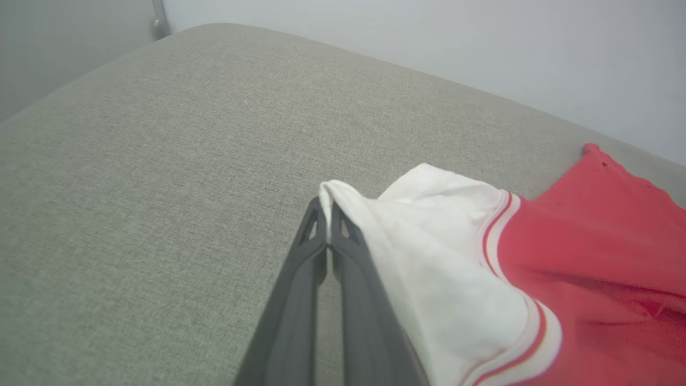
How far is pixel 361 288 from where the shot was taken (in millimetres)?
66

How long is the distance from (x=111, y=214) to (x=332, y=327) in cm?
16.0

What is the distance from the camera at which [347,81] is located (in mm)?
335

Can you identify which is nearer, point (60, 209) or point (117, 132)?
point (60, 209)

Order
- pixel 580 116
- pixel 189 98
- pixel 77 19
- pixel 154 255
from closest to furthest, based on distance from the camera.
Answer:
pixel 154 255, pixel 189 98, pixel 77 19, pixel 580 116

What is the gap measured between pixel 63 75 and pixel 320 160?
2.081ft

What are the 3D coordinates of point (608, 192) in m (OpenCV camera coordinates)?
(0.293, 0.011, 0.275)

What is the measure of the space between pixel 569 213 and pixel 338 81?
28.2 centimetres

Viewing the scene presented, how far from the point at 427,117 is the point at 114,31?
2.355 ft

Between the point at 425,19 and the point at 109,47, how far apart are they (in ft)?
2.30

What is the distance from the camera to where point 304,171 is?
21.4 cm

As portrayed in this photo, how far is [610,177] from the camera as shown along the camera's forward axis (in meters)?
0.29

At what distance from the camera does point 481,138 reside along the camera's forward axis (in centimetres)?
29.8

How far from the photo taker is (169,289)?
14.7 centimetres

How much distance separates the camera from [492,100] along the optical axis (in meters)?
0.39

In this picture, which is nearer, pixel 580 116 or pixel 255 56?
pixel 255 56

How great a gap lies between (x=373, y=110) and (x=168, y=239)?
0.23 m

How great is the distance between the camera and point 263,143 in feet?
0.75

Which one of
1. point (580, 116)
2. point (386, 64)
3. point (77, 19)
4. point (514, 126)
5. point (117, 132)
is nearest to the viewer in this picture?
point (117, 132)

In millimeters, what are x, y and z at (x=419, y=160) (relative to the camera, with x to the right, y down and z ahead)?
(74, -22, 249)

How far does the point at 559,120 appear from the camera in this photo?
15.51 inches

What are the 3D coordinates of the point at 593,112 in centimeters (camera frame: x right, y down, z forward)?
(57.1, -15.9, 57.2)
